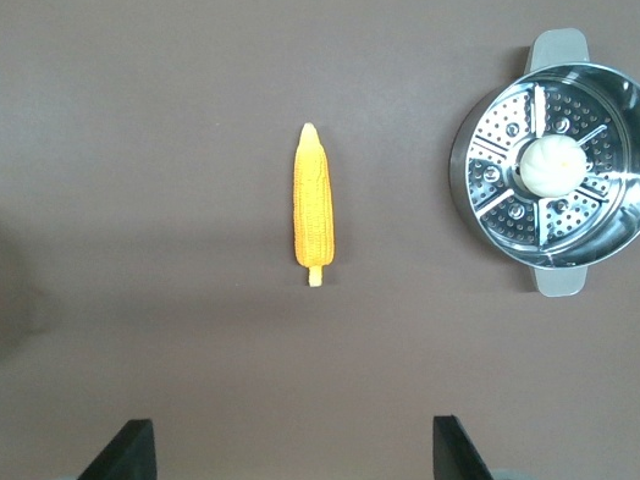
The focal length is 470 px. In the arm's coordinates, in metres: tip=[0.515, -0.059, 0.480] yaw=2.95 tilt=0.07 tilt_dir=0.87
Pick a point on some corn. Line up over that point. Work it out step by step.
Corn: at (314, 220)
Spot straight below the gripper: (326, 237)
Offset right in the image ≈ -0.016 m
Offset up in the image ≈ 0.022 m
Image right, in the arm's axes = (cos(yaw), sin(yaw)) = (cos(2.95), sin(2.95)) = (-0.982, 0.190)
Image up, in the arm's axes = (-sin(yaw), cos(yaw)) = (-0.190, -0.982)
Move = offset right · image right + offset up · image up = -0.016 · (-0.982, 0.190) + 0.022 · (-0.190, -0.982) = (0.012, -0.025) m
Target = tip + move = (0.515, -0.059) + (0.012, -0.025) = (0.527, -0.084) m
Length of the move = √(0.012² + (-0.025)²) = 0.028 m
Lined up before the move (within 0.02 m)? 0.028 ≥ 0.02, so no
